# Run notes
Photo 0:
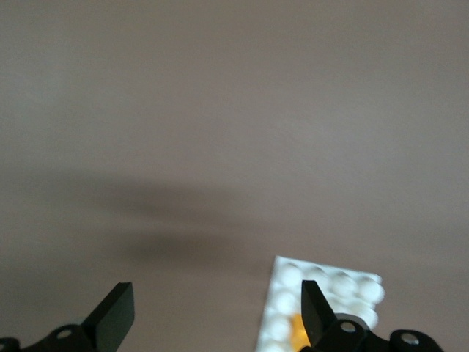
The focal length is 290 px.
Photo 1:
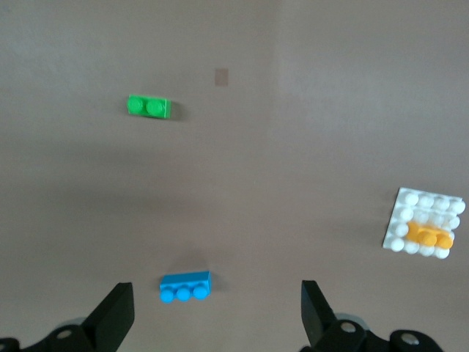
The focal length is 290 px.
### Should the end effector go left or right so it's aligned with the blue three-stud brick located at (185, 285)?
My answer: left.

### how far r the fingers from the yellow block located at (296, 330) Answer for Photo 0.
roughly 0.220 m

